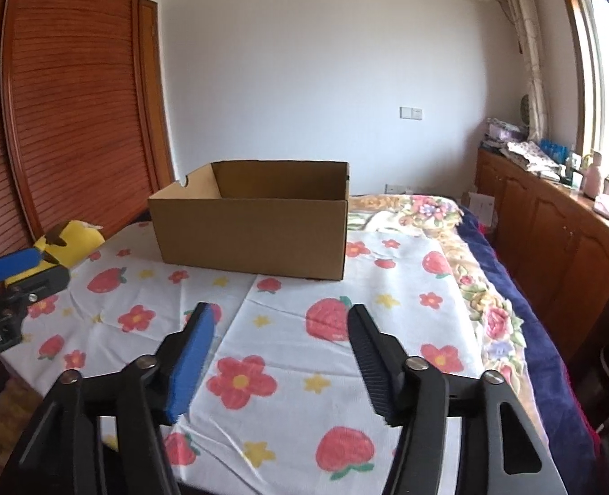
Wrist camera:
the spot at pixel (51,197) vs the spot at pixel (459,156), which is further away
spot at pixel (459,156)

the spot at pixel (47,165) vs the spot at pixel (385,297), which is further away
spot at pixel (47,165)

the spot at pixel (442,85) vs the spot at pixel (134,424), which is further away
spot at pixel (442,85)

What's the distance to the spot at pixel (476,119) from the camera position, in inches?
64.8

